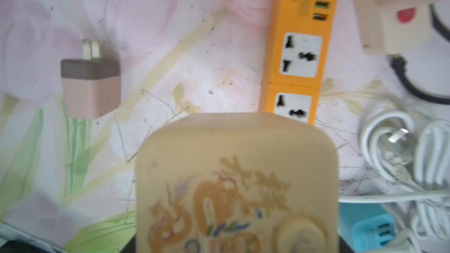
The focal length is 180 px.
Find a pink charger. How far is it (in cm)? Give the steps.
Position in the image: (90, 88)
Edge pixels: (88, 40), (93, 119)
Size in the image = sqrt((93 - 88)^2 + (119 - 40)^2) = 79 px
Actual size ≈ 6.5 cm
Distance = focal length * actual size / size in the image = 180 * 6.5 / 79 = 14.8 cm
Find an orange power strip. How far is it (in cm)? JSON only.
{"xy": [296, 36], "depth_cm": 15.4}
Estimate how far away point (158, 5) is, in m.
0.173
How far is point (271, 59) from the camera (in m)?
0.162
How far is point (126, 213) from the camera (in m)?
0.208
